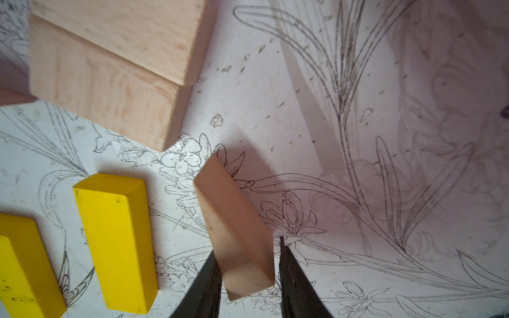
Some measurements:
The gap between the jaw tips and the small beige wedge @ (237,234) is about 29 millimetres.
